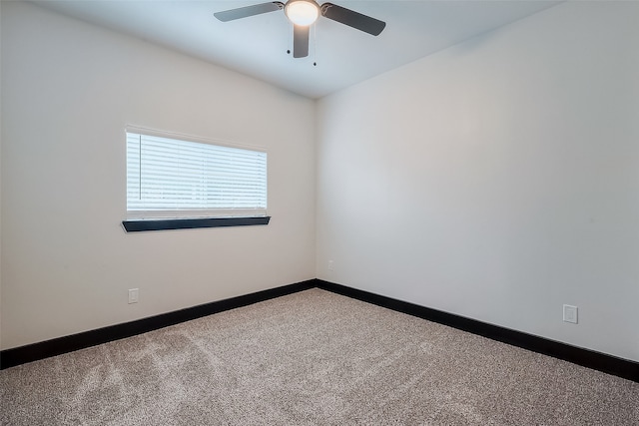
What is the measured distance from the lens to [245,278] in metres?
3.41

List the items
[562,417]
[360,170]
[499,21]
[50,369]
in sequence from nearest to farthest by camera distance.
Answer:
[562,417] < [50,369] < [499,21] < [360,170]

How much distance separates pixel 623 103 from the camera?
195 centimetres

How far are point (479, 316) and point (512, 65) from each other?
214cm

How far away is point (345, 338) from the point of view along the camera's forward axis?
8.35 feet

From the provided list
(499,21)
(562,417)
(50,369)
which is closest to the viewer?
(562,417)

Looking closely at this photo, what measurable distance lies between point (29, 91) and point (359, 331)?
3.19m

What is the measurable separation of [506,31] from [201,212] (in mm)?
3180

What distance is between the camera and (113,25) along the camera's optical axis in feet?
7.97

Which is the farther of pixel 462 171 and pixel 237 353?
pixel 462 171

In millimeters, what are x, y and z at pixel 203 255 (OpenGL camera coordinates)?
(-1198, -442, -3055)

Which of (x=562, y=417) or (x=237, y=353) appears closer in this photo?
(x=562, y=417)

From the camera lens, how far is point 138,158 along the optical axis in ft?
8.64

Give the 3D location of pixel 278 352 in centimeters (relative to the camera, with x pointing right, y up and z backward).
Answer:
(-32, -108, -230)

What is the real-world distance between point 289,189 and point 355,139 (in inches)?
41.5

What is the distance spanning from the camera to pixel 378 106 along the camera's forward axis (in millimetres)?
3387

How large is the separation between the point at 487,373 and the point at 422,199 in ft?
5.24

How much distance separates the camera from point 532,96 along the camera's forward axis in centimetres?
231

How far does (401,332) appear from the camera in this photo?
8.73ft

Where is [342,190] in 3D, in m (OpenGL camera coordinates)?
(0.30, 0.29, -3.80)

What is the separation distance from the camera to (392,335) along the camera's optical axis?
260cm

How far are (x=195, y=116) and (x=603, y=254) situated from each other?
3.55m

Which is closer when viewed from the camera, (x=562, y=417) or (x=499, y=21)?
(x=562, y=417)
